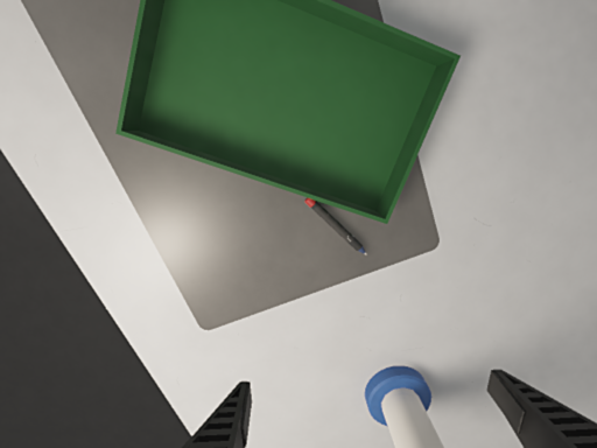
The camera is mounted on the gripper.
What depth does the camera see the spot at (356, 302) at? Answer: 41.8 cm
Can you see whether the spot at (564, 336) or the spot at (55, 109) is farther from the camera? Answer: the spot at (564, 336)
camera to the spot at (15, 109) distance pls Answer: 33.4 cm
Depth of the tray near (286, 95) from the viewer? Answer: 33.8 cm
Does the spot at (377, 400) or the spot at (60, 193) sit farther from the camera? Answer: the spot at (377, 400)
